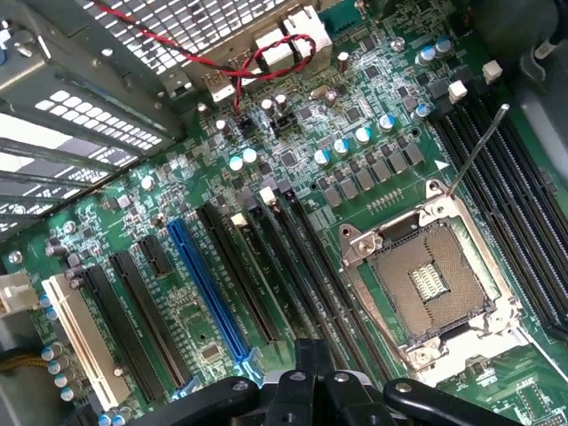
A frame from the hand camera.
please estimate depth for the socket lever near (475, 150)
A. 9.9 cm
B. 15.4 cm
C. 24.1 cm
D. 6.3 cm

B. 15.4 cm

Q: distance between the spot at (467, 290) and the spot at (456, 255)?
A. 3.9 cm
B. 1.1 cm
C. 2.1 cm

C. 2.1 cm

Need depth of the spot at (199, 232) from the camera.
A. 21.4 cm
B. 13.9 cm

A. 21.4 cm

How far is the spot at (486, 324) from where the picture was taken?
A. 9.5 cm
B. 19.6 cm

B. 19.6 cm

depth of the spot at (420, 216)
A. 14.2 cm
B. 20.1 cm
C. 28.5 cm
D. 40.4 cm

B. 20.1 cm

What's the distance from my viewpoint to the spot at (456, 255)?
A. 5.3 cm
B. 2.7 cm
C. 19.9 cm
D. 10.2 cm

C. 19.9 cm

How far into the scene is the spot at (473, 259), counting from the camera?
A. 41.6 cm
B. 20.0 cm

B. 20.0 cm

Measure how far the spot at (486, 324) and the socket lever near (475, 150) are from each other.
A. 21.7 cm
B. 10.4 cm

B. 10.4 cm

